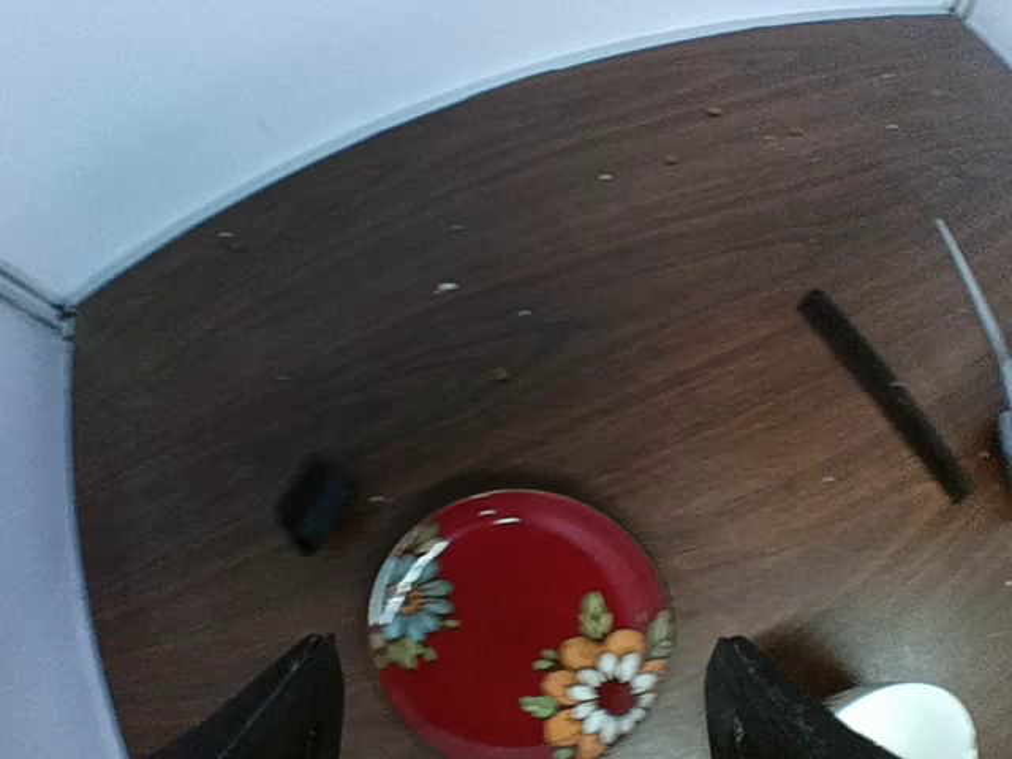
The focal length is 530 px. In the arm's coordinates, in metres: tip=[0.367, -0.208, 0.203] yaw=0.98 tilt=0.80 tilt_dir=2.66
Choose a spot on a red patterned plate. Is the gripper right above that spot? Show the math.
Red patterned plate: at (522, 644)
Going straight down, the gripper lands at: (562, 621)
Offset right in the image ≈ -0.022 m
Offset up in the image ≈ -0.012 m
Image right, in the arm's axes = (cos(yaw), sin(yaw)) = (cos(0.98), sin(0.98)) = (0.557, 0.830)
Image up, in the arm's axes = (-sin(yaw), cos(yaw)) = (-0.830, 0.557)
Move = offset right × image right + offset up × image up = -0.022 × (0.557, 0.830) + (-0.012) × (-0.830, 0.557) = (-0.002, -0.025) m
New position = tip + move = (0.367, -0.208) + (-0.002, -0.025) = (0.365, -0.233) m
Distance to move = √((-0.002)² + (-0.025)²) = 0.025 m
Lined up (within 0.02 m)? 0.025 ≥ 0.02, so no
